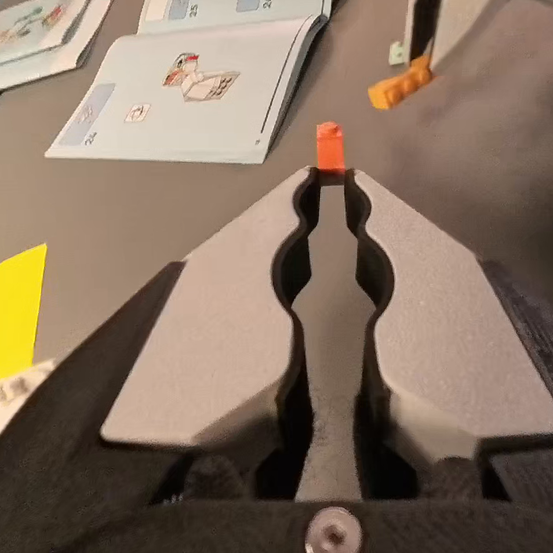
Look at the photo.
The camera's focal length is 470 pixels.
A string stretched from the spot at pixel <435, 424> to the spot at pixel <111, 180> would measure twenty-seven centimetres.
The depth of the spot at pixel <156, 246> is twenty-five centimetres.
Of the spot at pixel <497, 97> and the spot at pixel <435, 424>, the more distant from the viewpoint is the spot at pixel <497, 97>.
